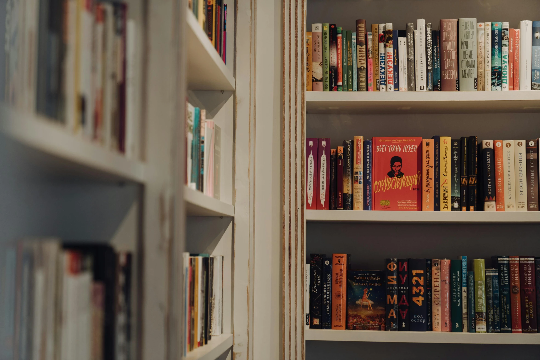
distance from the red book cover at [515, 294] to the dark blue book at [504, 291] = 0.1 ft
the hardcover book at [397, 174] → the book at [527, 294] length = 1.6 ft
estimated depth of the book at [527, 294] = 5.6 ft
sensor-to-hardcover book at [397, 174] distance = 5.8 ft
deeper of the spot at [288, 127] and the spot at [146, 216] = The spot at [288, 127]
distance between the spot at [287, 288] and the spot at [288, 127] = 1.5 ft
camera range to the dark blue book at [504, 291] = 5.7 ft
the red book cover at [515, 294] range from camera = 5.6 ft
